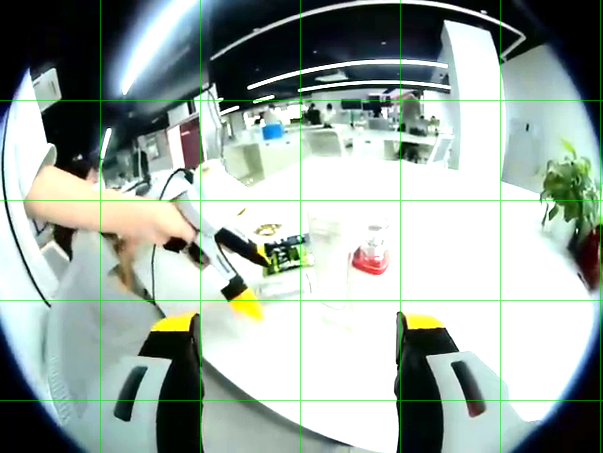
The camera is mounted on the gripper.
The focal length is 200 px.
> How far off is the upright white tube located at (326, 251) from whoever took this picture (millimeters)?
~215 millimeters
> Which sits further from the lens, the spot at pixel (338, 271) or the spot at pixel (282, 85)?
the spot at pixel (282, 85)
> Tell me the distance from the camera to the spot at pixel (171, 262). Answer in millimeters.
~449 millimeters
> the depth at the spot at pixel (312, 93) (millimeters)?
~4423 millimeters
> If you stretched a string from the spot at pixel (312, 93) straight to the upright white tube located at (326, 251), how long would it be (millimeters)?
~5519 millimeters
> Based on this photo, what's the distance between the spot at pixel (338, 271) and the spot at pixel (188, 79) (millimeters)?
~710 millimeters
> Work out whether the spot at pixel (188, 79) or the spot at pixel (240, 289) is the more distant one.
the spot at pixel (188, 79)
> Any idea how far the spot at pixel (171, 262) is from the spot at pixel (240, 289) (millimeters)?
~357 millimeters
